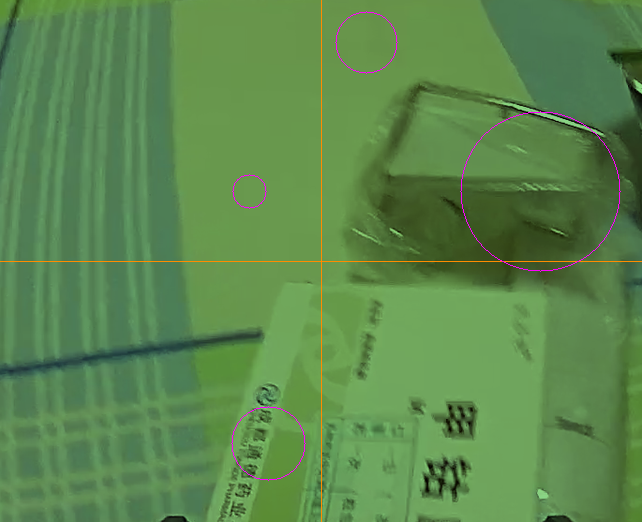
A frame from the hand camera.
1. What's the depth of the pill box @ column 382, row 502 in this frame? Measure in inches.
Approx. 5.2 in.
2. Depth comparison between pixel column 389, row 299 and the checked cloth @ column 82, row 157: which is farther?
The checked cloth @ column 82, row 157.
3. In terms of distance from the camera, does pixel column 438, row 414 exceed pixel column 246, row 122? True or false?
False.
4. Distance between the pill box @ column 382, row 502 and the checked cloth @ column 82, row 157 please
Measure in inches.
Approx. 6.4 in.
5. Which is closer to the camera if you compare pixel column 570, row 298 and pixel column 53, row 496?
Pixel column 53, row 496.
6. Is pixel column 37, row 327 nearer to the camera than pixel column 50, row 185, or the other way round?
Pixel column 37, row 327.
